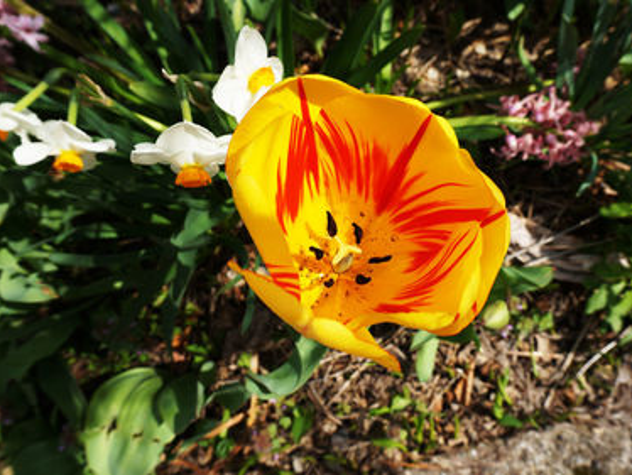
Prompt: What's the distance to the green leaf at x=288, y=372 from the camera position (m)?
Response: Approx. 0.258 metres.

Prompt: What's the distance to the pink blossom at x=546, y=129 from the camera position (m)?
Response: Approx. 0.301 metres.

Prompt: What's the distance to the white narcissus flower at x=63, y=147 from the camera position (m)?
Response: Approx. 0.232 metres.

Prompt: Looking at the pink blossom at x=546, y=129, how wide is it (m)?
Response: Approx. 0.053 metres.

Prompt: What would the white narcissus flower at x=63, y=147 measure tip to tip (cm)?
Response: Approx. 4.3 centimetres.

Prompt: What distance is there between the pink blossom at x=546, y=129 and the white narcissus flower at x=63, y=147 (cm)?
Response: Approx. 24.4 centimetres.

